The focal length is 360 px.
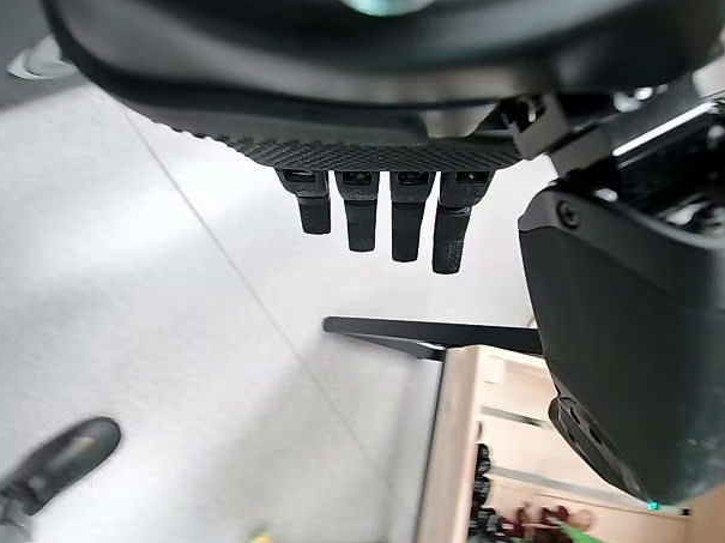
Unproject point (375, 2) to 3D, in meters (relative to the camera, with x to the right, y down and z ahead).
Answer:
(0.002, -0.032, 0.044)

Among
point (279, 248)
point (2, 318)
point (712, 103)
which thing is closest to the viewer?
point (712, 103)

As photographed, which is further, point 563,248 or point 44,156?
point 44,156

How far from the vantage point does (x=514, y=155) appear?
0.08m

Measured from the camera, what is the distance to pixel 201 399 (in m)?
0.55

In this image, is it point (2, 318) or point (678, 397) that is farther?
point (2, 318)

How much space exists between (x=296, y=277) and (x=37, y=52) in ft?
1.36

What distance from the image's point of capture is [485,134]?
2.84 inches

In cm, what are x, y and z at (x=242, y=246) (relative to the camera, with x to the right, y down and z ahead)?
(-19.3, -4.0, 59.9)

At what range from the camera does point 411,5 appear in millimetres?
43

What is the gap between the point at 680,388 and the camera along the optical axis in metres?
0.06

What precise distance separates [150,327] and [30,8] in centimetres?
36.5

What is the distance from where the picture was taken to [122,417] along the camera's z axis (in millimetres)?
498

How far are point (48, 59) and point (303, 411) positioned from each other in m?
0.58

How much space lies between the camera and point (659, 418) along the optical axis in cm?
6.5

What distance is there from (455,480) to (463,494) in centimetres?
1.6

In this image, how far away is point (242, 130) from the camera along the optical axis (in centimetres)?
6.7

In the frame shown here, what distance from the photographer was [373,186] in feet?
0.46

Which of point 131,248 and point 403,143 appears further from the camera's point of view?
point 131,248

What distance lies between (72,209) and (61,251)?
0.06 m

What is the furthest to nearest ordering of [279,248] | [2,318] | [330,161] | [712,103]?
[279,248], [2,318], [330,161], [712,103]

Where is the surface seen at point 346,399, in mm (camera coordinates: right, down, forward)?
(-28, 249, 696)

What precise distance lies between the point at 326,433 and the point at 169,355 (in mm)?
307
